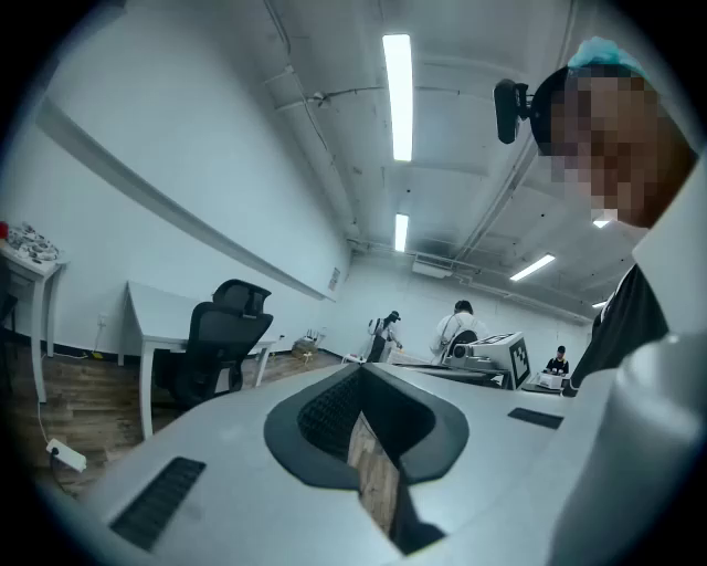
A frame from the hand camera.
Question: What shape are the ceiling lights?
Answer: long rectangles

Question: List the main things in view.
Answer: people, desks, office chair, ceiling lights, power strip

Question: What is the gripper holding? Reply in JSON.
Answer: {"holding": null}

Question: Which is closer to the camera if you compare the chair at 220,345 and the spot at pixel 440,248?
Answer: the chair at 220,345

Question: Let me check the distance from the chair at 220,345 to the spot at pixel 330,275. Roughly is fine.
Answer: ~3.2 meters

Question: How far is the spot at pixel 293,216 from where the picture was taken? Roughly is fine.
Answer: ~2.3 meters

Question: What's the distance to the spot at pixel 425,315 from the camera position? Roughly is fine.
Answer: ~4.0 meters

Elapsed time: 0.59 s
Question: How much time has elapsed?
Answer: 0.59 s

